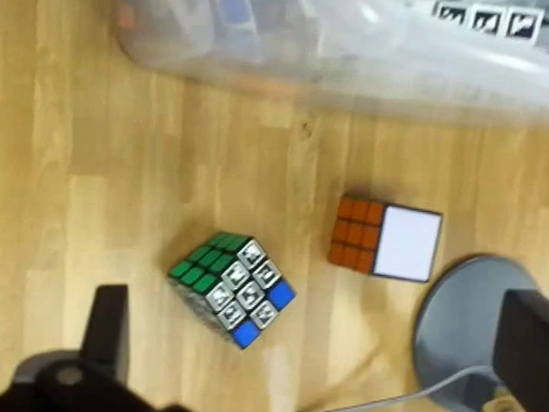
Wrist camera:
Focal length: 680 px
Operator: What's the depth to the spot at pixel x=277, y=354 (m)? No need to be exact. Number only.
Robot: 0.54
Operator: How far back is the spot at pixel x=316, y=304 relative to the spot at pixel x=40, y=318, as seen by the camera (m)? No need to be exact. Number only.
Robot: 0.10
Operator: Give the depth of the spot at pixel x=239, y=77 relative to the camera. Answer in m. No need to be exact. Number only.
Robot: 0.47
